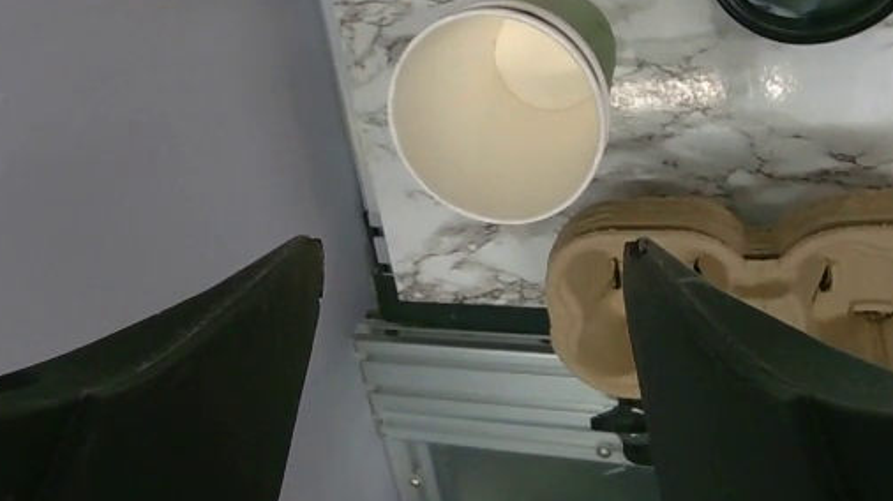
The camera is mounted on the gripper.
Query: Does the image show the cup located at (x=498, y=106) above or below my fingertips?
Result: above
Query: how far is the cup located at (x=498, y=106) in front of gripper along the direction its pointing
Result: 17.5 centimetres
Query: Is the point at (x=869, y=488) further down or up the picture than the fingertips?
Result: down
